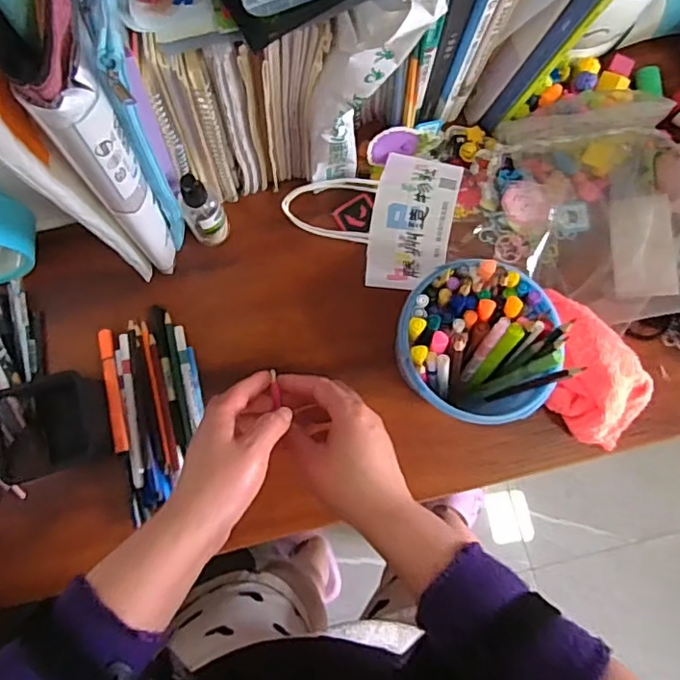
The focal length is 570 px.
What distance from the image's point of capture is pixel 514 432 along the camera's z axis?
60.4 centimetres

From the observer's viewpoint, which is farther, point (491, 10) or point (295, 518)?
point (295, 518)

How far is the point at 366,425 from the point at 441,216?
8.97 inches

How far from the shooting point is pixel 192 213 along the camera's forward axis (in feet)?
1.909

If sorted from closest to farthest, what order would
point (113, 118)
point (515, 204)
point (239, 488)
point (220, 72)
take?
point (113, 118), point (220, 72), point (239, 488), point (515, 204)

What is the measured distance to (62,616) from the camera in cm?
35.5

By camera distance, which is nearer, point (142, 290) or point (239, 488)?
point (239, 488)

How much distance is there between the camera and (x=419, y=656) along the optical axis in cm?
42.3

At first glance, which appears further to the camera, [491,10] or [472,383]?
[472,383]

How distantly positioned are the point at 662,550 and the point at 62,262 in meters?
1.379

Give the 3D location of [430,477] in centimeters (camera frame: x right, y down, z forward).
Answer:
(8.7, 13.1, 59.8)

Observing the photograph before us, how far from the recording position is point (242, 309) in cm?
61.2

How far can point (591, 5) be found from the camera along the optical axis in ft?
1.384

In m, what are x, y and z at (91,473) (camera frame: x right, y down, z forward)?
(-0.241, 0.126, 0.564)

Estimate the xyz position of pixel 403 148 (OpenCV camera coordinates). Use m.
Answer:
(0.067, -0.206, 0.592)

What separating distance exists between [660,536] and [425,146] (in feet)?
3.841

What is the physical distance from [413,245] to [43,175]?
34.3 centimetres

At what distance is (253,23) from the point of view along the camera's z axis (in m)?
0.334

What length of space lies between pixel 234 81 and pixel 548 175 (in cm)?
37.6

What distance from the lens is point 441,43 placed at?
1.552 feet

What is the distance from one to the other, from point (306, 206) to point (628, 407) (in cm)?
37.4

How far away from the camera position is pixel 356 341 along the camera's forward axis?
1.969 feet

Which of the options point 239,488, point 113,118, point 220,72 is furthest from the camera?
point 239,488
